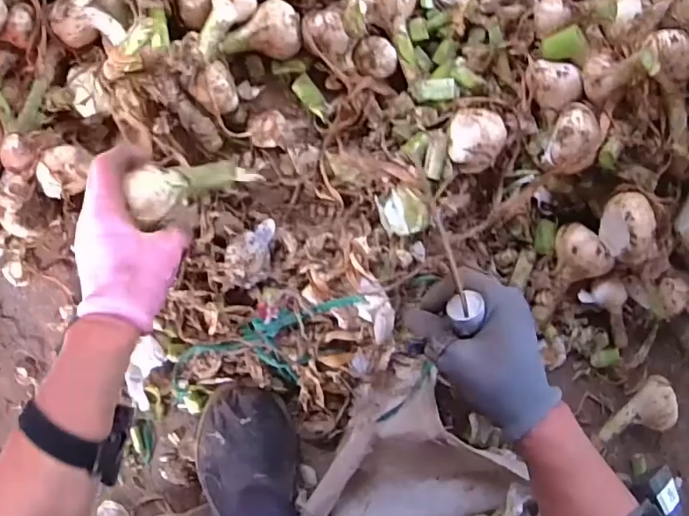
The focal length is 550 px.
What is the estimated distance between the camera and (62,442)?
304 millimetres

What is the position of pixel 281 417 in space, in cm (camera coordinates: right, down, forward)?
(-5.4, 15.3, 49.8)

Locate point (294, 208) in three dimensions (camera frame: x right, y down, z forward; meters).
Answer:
(-0.046, -0.045, 0.497)

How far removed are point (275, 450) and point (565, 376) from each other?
0.953ft

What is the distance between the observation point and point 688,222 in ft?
1.372

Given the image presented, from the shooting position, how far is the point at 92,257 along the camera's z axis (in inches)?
13.51

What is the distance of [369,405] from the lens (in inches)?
18.92

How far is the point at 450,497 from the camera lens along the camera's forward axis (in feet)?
1.593

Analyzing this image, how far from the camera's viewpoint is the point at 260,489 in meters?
0.450

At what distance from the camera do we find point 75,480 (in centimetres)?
30.1

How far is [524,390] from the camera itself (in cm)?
34.8

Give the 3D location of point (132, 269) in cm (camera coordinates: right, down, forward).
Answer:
(-13.9, 1.1, 34.1)

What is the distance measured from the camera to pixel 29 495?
283mm

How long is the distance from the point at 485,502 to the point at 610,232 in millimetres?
276
